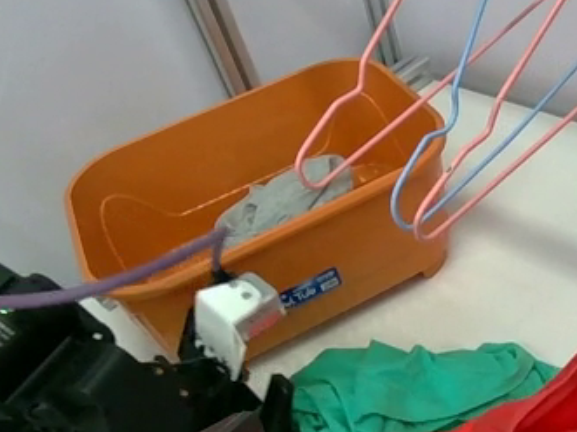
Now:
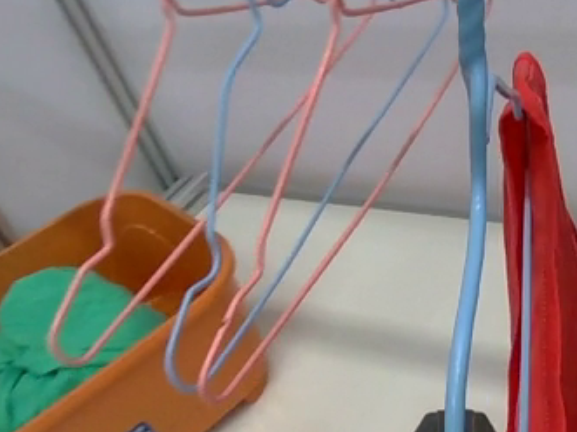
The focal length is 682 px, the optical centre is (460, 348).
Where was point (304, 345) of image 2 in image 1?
[482, 237]
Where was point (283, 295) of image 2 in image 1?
[474, 187]
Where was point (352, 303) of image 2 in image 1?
[539, 209]
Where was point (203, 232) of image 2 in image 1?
[427, 102]
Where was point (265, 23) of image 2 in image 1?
out of view
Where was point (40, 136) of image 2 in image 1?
out of view
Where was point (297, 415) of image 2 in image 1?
[465, 298]
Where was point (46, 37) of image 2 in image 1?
out of view
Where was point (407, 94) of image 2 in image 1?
out of view
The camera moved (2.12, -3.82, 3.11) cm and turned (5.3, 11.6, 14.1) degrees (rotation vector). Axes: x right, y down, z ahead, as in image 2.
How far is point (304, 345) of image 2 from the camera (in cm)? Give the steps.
Same point in image 1: (482, 237)
Lens distortion: small
With the camera's turn undone = (482, 237) rotated by (-5.3, -11.6, -14.1) degrees = (324, 314)
Disparity in y = 314 − 345 = -31 px
Pixels from centre = 314 − 348 = -34 px
Depth = (focal length × move down − pixels from centre × move ahead) ÷ disparity = (682 × (-3.82) − (-34) × 3.11) ÷ (-31) = (-2605.24 − (-105.74)) ÷ (-31) = -2499.5 ÷ (-31) = 80.6 cm
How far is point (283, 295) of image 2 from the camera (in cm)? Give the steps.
Same point in image 1: (474, 187)
Lens distortion: small
With the camera's turn undone = (474, 187) rotated by (-5.3, -11.6, -14.1) degrees = (304, 268)
Disparity in y = 268 − 295 = -27 px
Pixels from centre = 268 − 348 = -80 px
Depth = (focal length × move down − pixels from centre × move ahead) ÷ disparity = (682 × (-3.82) − (-80) × 3.11) ÷ (-27) = (-2605.24 − (-248.8)) ÷ (-27) = -2356.44 ÷ (-27) = 87.3 cm
